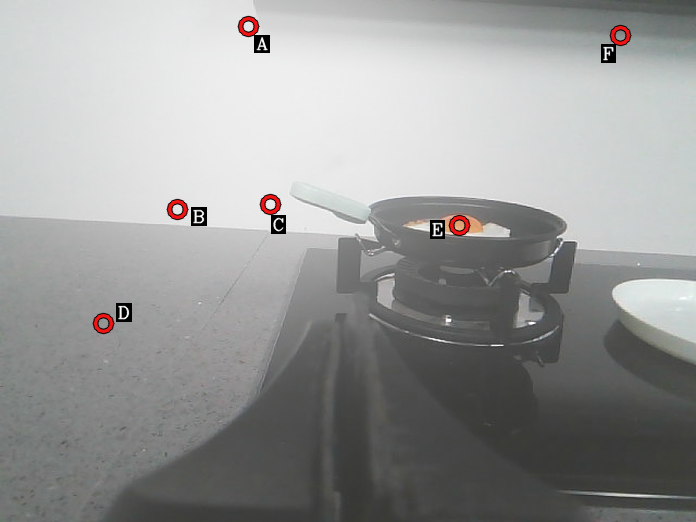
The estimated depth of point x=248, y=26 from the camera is 67.9 cm.
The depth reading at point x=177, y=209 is 74.5 cm.
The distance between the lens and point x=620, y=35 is 68.3 cm.
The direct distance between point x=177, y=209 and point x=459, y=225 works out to 43.9 cm.
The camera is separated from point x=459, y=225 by 46.3 cm.
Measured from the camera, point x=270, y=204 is 74.3 cm away.
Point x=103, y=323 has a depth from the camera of 41.7 cm.
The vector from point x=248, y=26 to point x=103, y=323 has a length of 42.8 cm.
